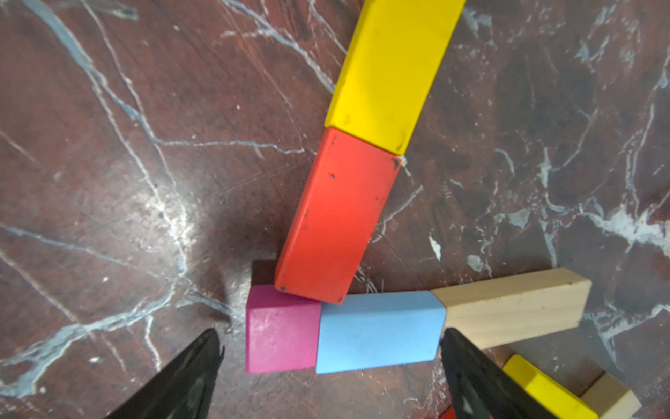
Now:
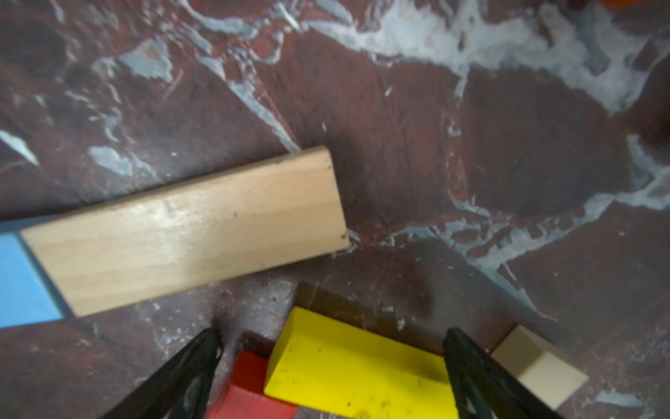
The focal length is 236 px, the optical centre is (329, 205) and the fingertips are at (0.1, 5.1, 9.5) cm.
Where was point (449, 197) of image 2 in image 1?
[604, 299]
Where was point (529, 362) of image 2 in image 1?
[619, 396]
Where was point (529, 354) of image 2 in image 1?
[620, 391]
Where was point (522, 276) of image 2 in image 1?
[617, 344]
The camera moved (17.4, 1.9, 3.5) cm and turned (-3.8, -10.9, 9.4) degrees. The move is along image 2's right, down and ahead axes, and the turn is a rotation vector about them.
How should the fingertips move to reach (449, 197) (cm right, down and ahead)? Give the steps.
In image 1: (604, 299)
Lens distortion: small
Without the rotation = (604, 299) rotated by (3.8, 10.9, -9.4) degrees = (749, 244)
Parallax in x = 749 - 449 = 300 px
Pixels from centre = 749 - 329 = 420 px
Depth = (focal length · move right - pixels from centre · move ahead) / parallax = (236 · 17.4 - 420 · 3.5) / 300 = (4106.4 - 1470) / 300 = 2636.4 / 300 = 8.8 cm
Right of the camera = (x - centre x) · depth / focal length = (449 - 329) · 8.8 / 236 = 4.5 cm
Down from the camera = (y - centre y) · depth / focal length = (197 - 205) · 8.8 / 236 = -0.3 cm
From the fingertips = (right, down, depth) - fingertips = (4.5, -0.3, 8.8) - (0.1, 5.1, 9.5) = (4.4, -5.4, -0.7) cm
Would the fingertips close on that exact spot? no
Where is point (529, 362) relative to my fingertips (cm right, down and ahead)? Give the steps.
In image 1: (619, 396)
Lens distortion: small
Without the rotation = (619, 396) rotated by (3.8, 10.9, -9.4) degrees = (784, 363)
Parallax in x = 784 - 529 = 255 px
Pixels from centre = 784 - 329 = 455 px
Depth = (focal length · move right - pixels from centre · move ahead) / parallax = (236 · 17.4 - 455 · 3.5) / 255 = (4106.4 - 1592.5) / 255 = 2513.9 / 255 = 9.9 cm
Right of the camera ≈ 8.4 cm
Down from the camera ≈ 6.2 cm
From the fingertips = (right, down, depth) - fingertips = (8.4, 6.2, 9.9) - (0.1, 5.1, 9.5) = (8.3, 1.1, 0.4) cm
Would the fingertips close on that exact spot? no
